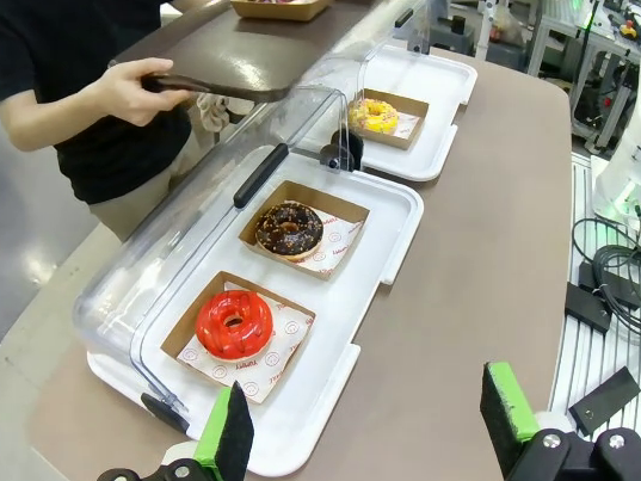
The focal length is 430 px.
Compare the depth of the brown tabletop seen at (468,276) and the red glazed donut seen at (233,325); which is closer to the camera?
red glazed donut

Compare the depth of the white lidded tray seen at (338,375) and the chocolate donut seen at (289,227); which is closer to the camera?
white lidded tray

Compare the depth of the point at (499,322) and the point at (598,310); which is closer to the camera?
point at (499,322)

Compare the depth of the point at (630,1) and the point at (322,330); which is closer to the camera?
point at (322,330)

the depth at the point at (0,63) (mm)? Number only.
489

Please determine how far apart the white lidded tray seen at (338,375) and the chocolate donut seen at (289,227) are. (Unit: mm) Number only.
222

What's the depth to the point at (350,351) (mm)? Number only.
481

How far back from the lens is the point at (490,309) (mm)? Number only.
543

